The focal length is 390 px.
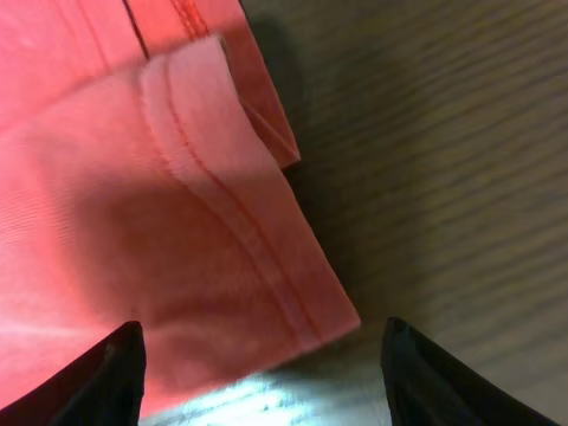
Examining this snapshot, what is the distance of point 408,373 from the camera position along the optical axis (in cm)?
8.1

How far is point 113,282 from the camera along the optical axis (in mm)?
111

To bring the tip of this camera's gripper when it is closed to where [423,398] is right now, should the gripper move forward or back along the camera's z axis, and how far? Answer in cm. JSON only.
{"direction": "back", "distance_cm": 2.0}

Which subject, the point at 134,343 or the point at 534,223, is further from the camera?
the point at 534,223

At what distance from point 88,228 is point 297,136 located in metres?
0.067

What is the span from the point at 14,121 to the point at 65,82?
2.0cm

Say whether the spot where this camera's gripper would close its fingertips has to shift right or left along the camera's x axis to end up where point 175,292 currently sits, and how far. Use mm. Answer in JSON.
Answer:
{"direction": "left", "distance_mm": 25}

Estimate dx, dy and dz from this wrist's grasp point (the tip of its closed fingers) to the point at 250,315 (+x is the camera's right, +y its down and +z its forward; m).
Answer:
(-0.004, -0.005, 0.014)

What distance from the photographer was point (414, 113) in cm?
11.1

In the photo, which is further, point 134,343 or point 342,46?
point 342,46

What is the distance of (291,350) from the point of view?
0.109m

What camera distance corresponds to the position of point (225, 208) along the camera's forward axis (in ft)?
0.350

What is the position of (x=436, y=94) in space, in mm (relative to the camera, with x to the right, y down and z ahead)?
(43, -34, 110)

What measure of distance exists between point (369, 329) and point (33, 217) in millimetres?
105

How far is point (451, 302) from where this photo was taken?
11.0cm

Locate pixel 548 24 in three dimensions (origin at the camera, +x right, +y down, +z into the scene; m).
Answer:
(0.073, -0.052, 0.109)

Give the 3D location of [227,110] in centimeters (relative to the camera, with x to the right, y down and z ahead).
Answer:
(-1.5, -2.7, 10.2)

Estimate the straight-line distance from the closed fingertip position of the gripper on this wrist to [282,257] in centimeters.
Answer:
2.6

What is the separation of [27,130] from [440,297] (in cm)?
13.2

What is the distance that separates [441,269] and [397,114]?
0.045 metres

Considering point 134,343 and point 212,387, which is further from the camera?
point 212,387

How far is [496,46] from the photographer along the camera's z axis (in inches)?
4.32

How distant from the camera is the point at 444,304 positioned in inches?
4.34

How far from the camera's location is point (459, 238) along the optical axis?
11.0cm

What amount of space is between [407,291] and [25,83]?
13.3 centimetres
